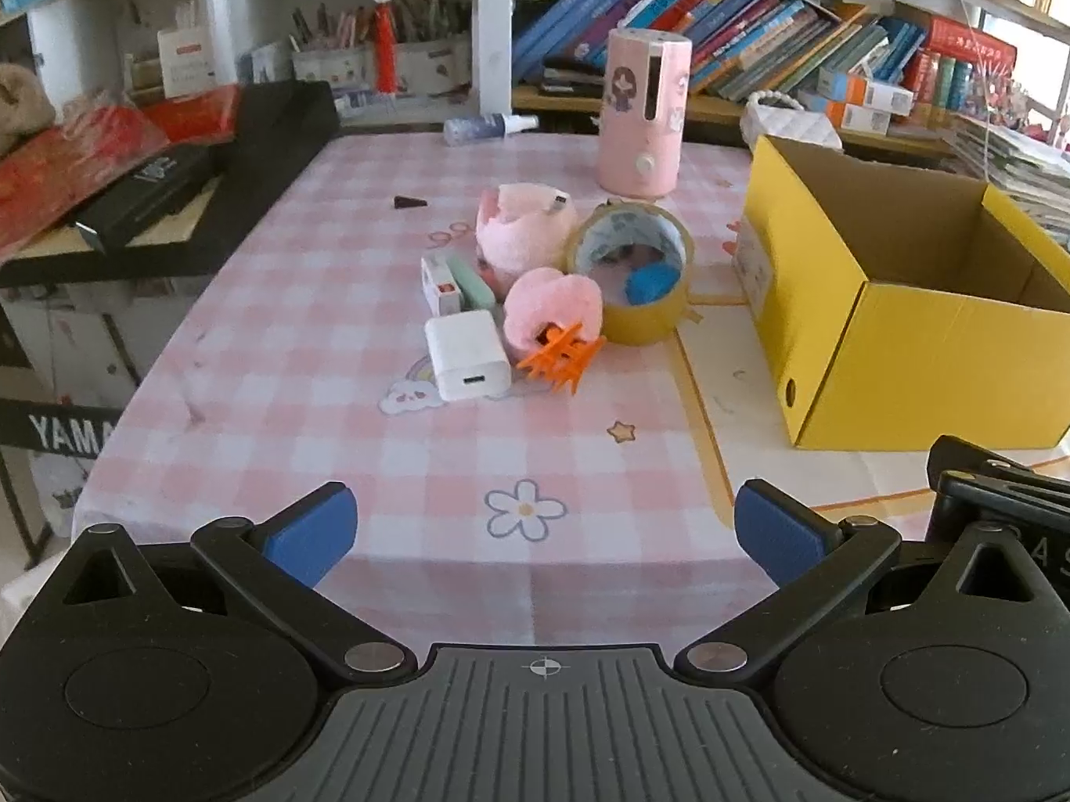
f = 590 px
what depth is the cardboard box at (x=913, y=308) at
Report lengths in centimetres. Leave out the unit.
26
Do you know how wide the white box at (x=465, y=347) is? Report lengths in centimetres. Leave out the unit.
4
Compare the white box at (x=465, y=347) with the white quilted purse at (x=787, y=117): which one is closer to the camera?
white box
